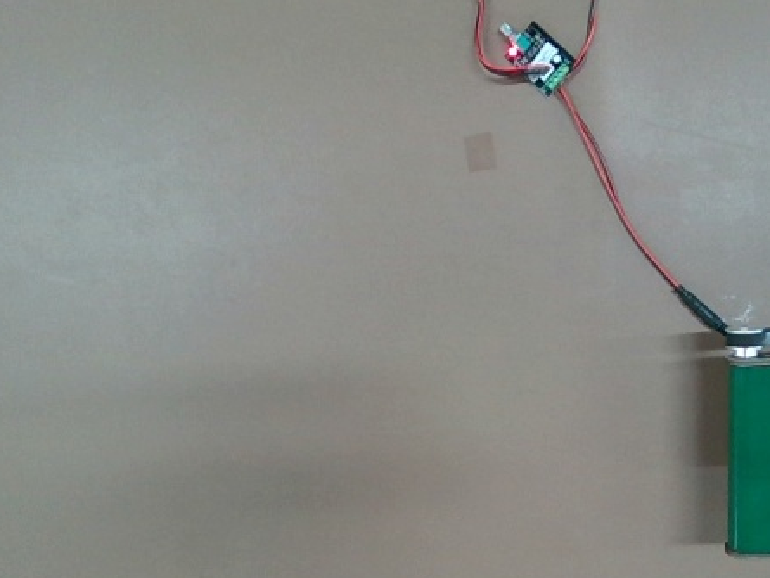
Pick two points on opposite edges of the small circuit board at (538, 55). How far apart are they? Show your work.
Real span ≈ 6.5 cm
Edge pixels: (507, 24), (563, 80)
Span in pixels = √((563 - 507)² + (80 - 24)²) = 79 px
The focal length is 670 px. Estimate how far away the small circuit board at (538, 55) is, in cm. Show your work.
Depth = focal length · real span / span in pixels = 670 · 6.5 / 79 = 55.1 cm
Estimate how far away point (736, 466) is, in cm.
51.6
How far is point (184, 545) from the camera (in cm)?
63.2
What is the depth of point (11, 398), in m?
0.623
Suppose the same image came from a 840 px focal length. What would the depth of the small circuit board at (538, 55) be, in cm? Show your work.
Depth = focal length · real span / span in pixels = 840 · 6.5 / 79 = 69.1 cm
